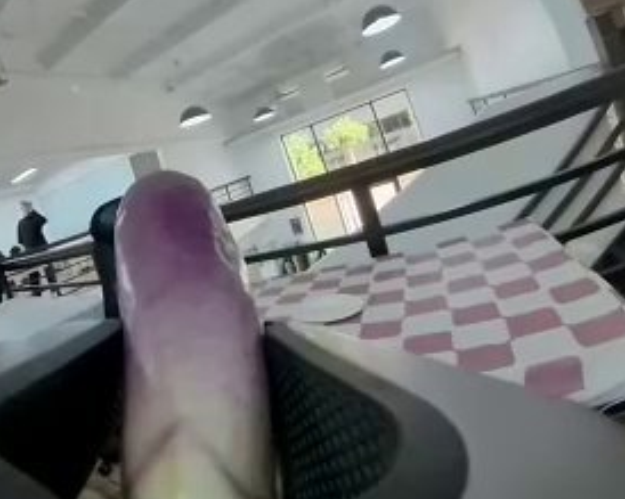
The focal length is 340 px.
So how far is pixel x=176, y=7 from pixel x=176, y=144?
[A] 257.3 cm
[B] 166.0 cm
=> [A]
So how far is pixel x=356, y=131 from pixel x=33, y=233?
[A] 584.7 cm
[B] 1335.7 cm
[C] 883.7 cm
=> [A]
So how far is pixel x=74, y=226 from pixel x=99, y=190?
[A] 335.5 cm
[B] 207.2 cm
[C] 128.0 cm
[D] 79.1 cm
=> [D]
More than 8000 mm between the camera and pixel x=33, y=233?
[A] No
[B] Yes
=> [A]
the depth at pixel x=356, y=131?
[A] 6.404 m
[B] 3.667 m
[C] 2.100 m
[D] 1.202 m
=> [A]
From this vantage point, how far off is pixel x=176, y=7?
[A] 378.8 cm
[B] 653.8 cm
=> [A]
